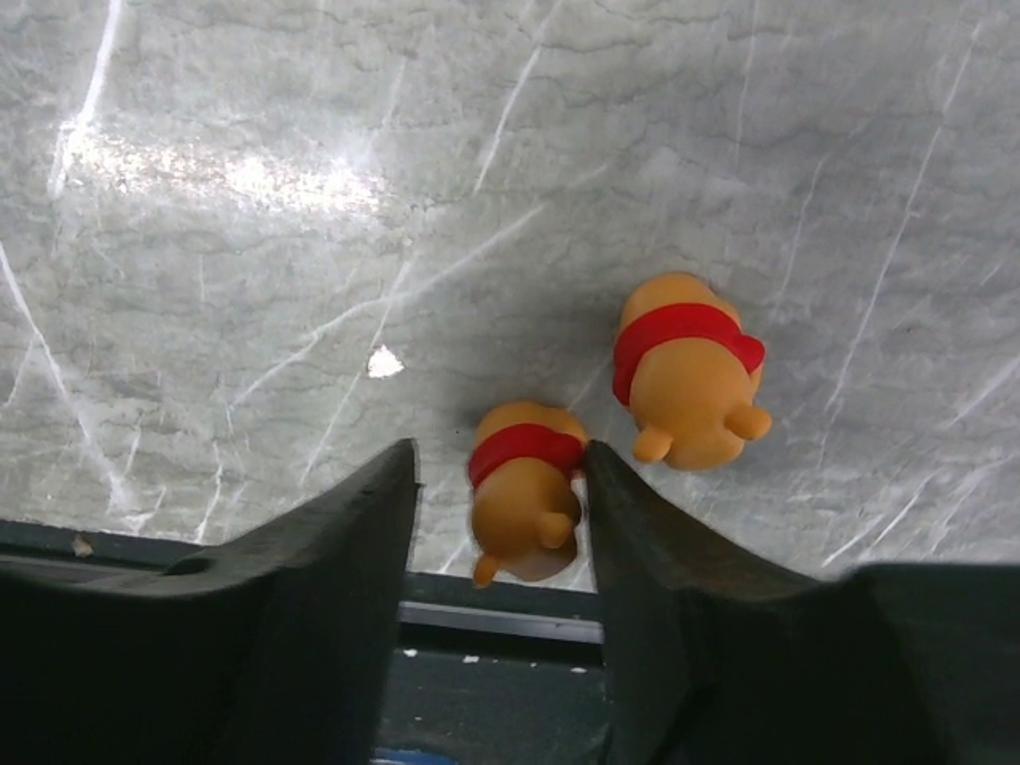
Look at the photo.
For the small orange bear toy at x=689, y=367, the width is 0.03 m.
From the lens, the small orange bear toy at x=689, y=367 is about 0.12 m away.
